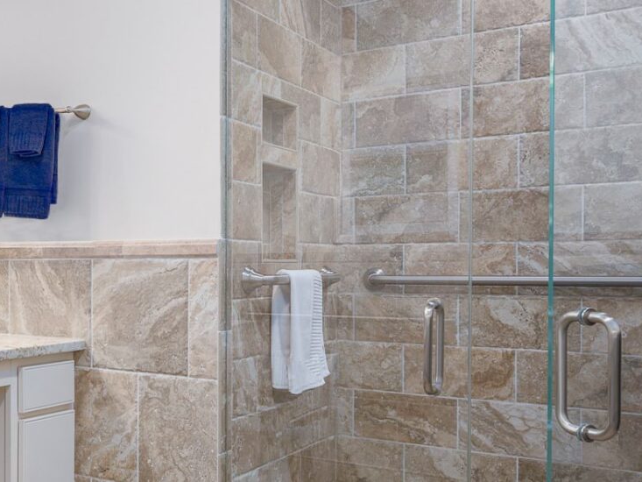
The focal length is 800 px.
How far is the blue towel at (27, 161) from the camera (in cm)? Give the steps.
Edge pixels: (34, 103), (29, 218)
Real span: about 35.6 cm
Span in pixels = sqrt((34 - 29)^2 + (218 - 103)^2) = 115 px
Depth = focal length * real span / span in pixels = 800 * 35.6 / 115 = 247.7 cm
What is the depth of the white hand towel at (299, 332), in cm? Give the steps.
Edge pixels: (300, 269), (299, 394)
Real span: about 29.4 cm
Span in pixels = sqrt((300 - 299)^2 + (394 - 269)^2) = 125 px
Depth = focal length * real span / span in pixels = 800 * 29.4 / 125 = 188.2 cm
